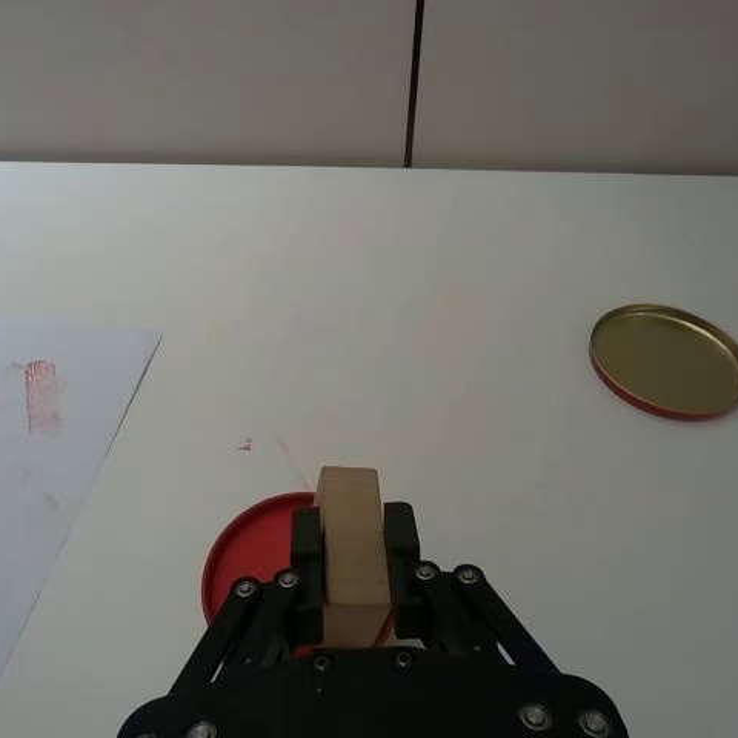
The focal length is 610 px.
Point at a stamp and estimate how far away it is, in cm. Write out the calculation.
Pixel: (348, 505)
Opposite edges: (326, 557), (384, 554)
Apparent span = sqrt((384 - 326)^2 + (557 - 554)^2) = 58 px
Actual span ≈ 1.6 cm
Distance from the camera = focal length * actual span / apparent span = 610 * 1.6 / 58 = 16.8 cm
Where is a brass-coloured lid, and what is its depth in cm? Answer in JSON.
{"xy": [671, 359], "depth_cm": 27.1}
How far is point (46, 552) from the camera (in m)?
0.214
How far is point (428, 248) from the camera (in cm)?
33.0
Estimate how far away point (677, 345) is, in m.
0.275
